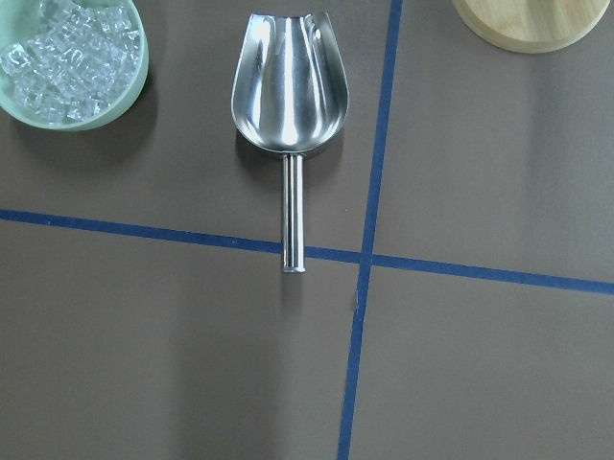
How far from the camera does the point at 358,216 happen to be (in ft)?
1.299

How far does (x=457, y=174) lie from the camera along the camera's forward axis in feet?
1.302

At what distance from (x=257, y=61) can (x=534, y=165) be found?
0.262 m

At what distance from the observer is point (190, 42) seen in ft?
1.350

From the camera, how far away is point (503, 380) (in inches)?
15.05

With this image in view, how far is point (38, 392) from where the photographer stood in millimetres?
389

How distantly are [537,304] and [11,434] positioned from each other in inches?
18.71

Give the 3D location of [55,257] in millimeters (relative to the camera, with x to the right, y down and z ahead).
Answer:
(-228, 26, 399)

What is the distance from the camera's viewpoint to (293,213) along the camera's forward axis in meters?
0.346

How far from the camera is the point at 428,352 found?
0.385 m

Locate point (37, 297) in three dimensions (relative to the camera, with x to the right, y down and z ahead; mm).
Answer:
(-242, 62, 396)

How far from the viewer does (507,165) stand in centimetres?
39.7

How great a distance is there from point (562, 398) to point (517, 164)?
0.207 meters

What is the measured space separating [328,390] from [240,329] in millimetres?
93

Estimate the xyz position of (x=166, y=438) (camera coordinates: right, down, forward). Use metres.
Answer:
(-0.123, 0.182, 0.384)

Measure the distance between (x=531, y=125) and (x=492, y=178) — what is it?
0.061 metres

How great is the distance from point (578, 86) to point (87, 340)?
496 millimetres

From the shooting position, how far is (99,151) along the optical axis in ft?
1.329
